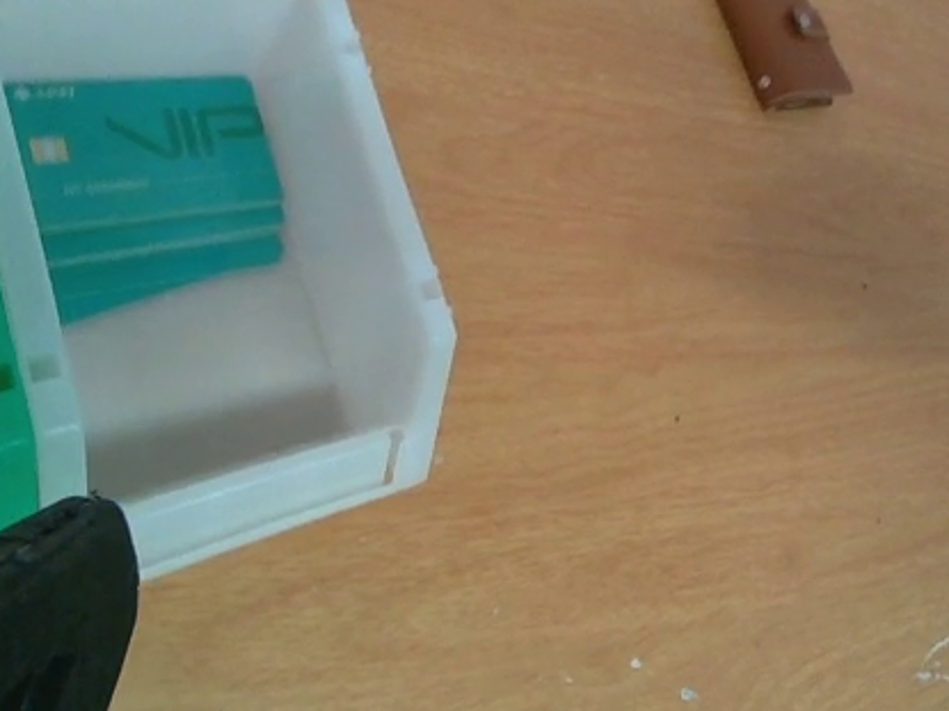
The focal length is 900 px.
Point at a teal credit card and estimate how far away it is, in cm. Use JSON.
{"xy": [117, 149], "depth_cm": 30.9}
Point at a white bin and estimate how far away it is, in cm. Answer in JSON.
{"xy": [254, 403], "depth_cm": 31.9}
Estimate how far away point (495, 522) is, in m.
0.354
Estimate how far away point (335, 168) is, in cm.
31.0
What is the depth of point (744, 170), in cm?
52.0
